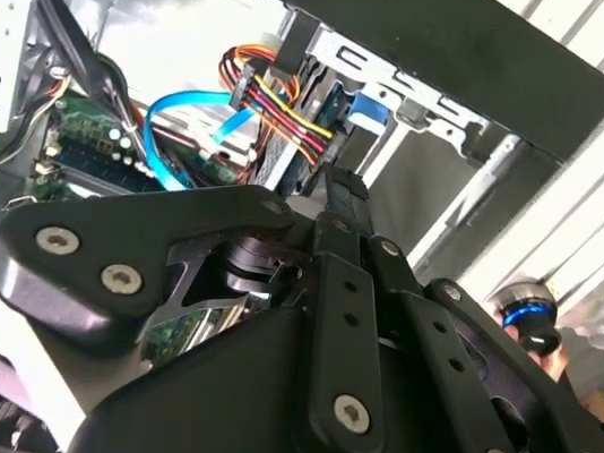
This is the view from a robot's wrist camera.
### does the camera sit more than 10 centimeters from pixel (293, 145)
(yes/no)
yes

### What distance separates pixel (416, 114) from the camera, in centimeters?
It's 19.6 centimeters away.

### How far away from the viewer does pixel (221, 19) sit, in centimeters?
About 31.6 centimeters.

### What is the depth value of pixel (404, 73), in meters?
The depth is 0.171 meters.

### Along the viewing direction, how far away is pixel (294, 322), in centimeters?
About 8.5 centimeters.

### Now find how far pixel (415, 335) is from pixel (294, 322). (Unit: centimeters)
Just about 2.5 centimeters.

